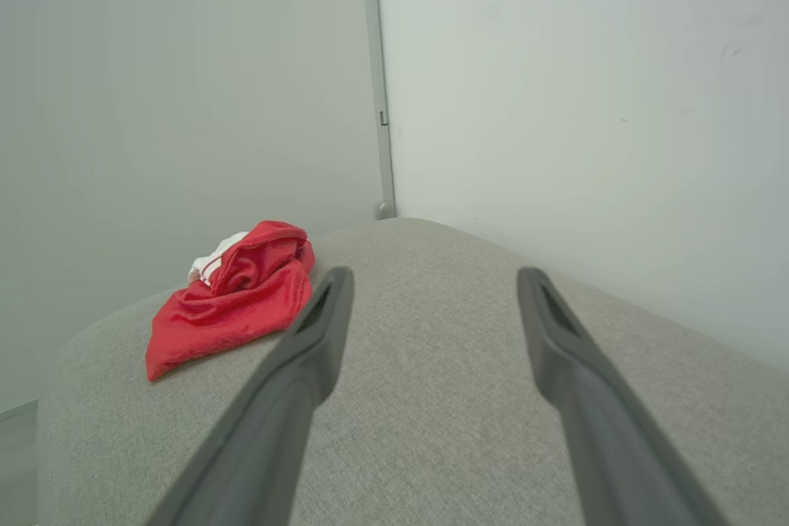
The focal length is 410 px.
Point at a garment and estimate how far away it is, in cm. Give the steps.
Pixel: (216, 316)
Opposite edges: (147, 372), (310, 246)
Apparent size = sqrt((310 - 147)^2 + (372 - 246)^2) = 206 px
Physical size: about 19.6 cm
Distance = focal length * physical size / apparent size = 410 * 19.6 / 206 = 39.0 cm
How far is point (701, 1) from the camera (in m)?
0.450
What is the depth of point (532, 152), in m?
0.680
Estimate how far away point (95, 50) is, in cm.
60.5
